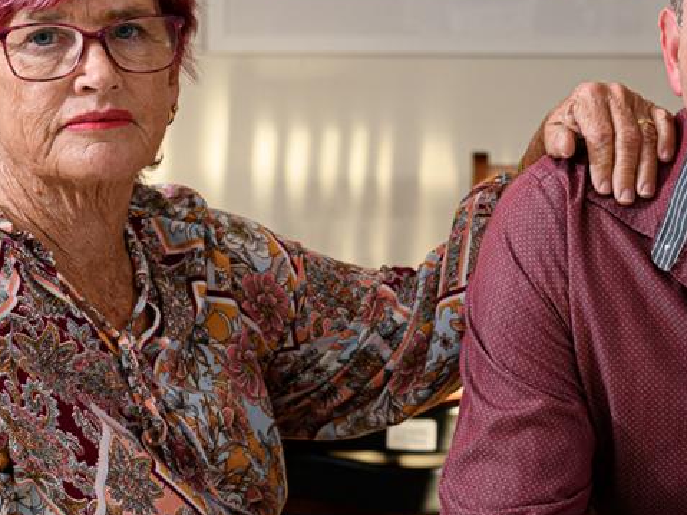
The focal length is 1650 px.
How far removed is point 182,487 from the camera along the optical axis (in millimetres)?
1599

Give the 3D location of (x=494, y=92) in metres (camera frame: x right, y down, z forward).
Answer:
(0.35, -0.38, 3.76)

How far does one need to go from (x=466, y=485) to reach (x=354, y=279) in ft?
1.49

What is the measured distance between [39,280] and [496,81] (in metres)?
2.32

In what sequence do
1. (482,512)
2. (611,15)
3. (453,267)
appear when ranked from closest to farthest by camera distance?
1. (482,512)
2. (453,267)
3. (611,15)

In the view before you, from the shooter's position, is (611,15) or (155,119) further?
(611,15)

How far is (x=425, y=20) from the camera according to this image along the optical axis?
3750mm

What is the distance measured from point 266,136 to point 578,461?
2350 millimetres

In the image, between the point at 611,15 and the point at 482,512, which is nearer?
the point at 482,512

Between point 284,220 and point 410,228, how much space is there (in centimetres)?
29

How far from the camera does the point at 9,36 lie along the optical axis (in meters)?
1.58

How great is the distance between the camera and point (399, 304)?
6.22ft

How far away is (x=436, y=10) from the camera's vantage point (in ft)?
12.3

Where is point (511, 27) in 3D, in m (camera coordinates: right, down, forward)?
(0.39, -0.53, 3.75)

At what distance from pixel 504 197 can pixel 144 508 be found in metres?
0.47

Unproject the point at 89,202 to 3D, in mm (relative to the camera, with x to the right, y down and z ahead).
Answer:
(-248, -54, 1643)

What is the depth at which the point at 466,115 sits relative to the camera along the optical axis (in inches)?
148

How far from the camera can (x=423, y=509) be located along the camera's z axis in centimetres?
264

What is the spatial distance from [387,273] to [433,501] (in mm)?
840

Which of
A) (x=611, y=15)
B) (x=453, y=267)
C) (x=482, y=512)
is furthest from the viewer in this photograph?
(x=611, y=15)

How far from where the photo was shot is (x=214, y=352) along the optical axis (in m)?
1.71

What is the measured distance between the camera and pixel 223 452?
5.45 feet
